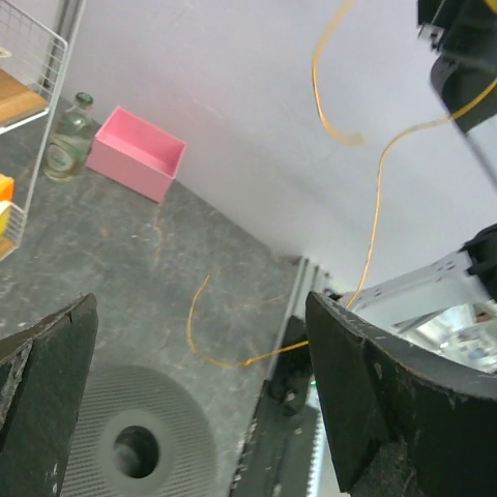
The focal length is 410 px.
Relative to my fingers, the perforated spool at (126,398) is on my left.
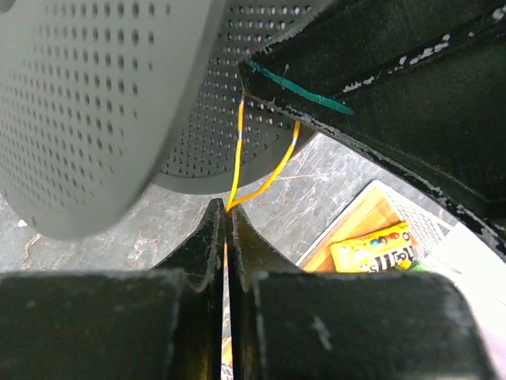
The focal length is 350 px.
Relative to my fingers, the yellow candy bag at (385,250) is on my right.
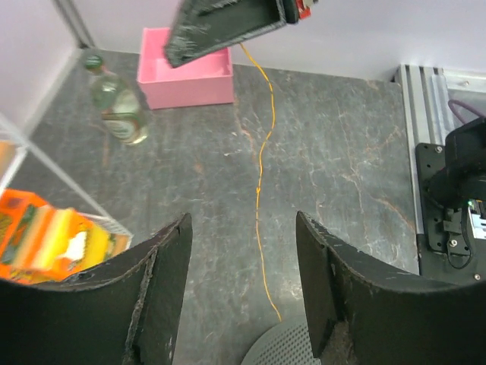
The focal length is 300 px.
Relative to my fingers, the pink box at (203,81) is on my left.
